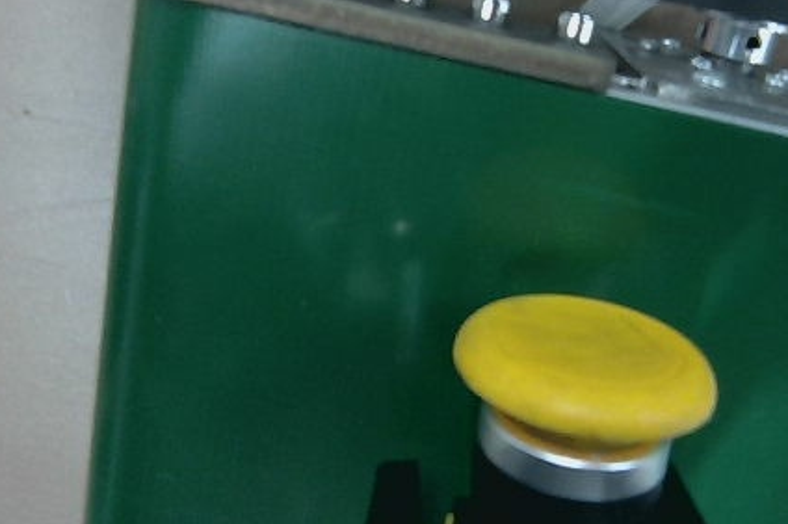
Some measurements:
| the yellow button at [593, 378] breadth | 4.0 cm. |
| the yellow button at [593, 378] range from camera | 12.6 cm. |
